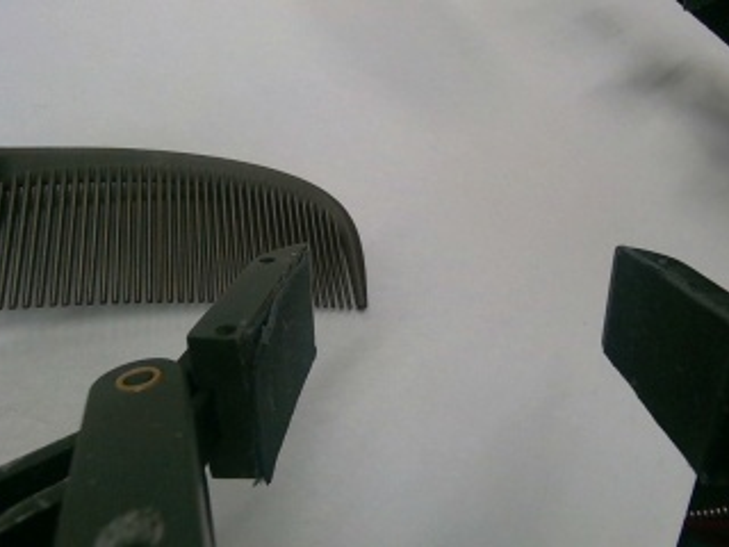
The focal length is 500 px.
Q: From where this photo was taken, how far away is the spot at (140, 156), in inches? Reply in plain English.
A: The spot at (140, 156) lies at roughly 6.3 inches from the camera.
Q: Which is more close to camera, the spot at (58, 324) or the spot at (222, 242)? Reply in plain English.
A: Comparing the spot at (58, 324) and the spot at (222, 242), the smaller distance from the camera belongs to the spot at (58, 324).
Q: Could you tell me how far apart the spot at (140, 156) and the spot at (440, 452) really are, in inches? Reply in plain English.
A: The distance of the spot at (140, 156) from the spot at (440, 452) is about 5.2 inches.
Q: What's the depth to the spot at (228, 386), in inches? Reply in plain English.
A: In camera coordinates, the spot at (228, 386) has a depth of 2.9 inches.
